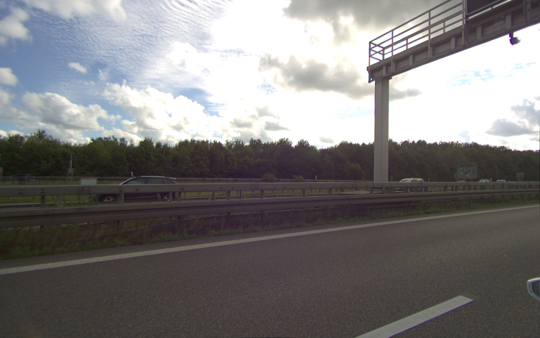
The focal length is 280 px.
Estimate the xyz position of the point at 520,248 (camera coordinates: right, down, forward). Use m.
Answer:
(5.05, 1.50, 5.62)

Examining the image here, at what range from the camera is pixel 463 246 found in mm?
5862

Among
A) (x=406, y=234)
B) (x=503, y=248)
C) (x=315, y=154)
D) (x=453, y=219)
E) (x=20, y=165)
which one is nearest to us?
(x=503, y=248)

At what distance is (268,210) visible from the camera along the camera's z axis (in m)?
8.11

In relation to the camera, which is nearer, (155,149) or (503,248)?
(503,248)

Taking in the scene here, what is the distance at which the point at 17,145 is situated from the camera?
44969 millimetres

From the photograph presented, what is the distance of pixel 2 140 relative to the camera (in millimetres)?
44807

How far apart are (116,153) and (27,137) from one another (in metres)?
14.4

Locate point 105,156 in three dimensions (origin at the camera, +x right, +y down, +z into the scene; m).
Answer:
(-29.97, -2.47, 49.83)

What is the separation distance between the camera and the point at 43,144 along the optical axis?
4458 centimetres

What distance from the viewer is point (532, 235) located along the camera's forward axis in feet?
22.8

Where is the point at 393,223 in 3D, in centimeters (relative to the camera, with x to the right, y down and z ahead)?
(362, 149, 823)

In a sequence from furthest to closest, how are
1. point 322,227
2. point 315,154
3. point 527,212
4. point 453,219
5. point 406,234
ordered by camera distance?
point 315,154
point 527,212
point 453,219
point 322,227
point 406,234

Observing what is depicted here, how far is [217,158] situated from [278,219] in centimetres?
4666

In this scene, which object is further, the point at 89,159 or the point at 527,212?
the point at 89,159

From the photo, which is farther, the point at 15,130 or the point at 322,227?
the point at 15,130

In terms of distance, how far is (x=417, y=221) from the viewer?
8.71m

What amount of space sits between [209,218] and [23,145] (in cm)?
5345

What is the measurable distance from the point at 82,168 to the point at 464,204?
171 feet

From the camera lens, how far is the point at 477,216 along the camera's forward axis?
979 cm

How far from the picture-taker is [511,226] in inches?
322

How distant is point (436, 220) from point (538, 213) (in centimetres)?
552

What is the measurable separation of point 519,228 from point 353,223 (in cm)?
461
